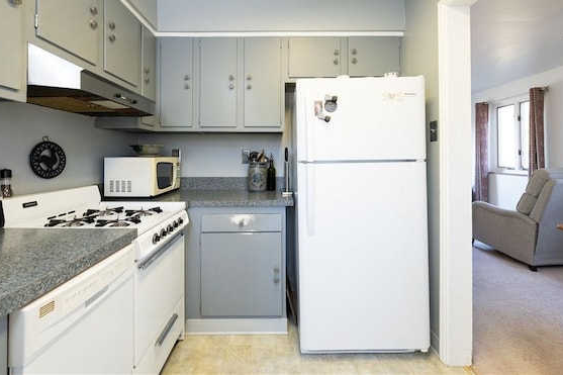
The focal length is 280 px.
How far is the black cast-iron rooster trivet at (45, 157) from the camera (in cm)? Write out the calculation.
Edge pixels: (46, 136), (46, 179)
Actual size ≈ 24.1 cm
Size in the image = 179 − 136 = 43 px
Depth = focal length × actual size / size in the image = 280 × 24.1 / 43 = 156.9 cm
